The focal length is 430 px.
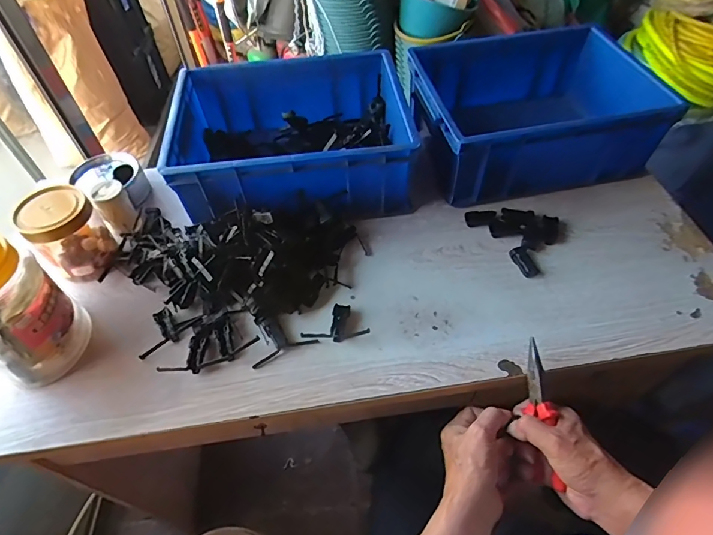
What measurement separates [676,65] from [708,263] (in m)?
1.563

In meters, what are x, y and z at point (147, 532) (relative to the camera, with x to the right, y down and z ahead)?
(-0.521, 0.661, 1.079)

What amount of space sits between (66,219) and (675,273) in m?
0.794

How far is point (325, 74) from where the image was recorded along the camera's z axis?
0.710m

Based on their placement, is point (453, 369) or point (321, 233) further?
point (321, 233)

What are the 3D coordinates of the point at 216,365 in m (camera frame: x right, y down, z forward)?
(-0.166, 0.116, 0.512)

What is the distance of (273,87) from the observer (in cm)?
72.8

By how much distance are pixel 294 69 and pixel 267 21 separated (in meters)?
1.204

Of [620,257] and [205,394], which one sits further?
[620,257]

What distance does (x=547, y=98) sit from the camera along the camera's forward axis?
2.667 ft

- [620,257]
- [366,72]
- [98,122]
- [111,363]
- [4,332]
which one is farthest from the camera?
[98,122]

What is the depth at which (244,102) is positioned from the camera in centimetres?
73.9

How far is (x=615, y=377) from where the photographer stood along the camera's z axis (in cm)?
62.9

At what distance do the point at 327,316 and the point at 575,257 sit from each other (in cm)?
35.6

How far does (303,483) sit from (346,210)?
2.727ft

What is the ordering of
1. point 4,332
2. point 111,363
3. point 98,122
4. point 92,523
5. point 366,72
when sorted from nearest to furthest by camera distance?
point 4,332 < point 111,363 < point 366,72 < point 92,523 < point 98,122

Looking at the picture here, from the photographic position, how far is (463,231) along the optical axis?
24.75 inches

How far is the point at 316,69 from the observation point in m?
0.703

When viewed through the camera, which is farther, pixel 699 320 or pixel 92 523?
pixel 92 523

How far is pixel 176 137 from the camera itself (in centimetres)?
59.9

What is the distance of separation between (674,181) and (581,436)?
757 mm

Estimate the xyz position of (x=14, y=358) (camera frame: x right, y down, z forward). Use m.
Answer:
(-0.363, 0.096, 0.458)

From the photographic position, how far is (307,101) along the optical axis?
750mm
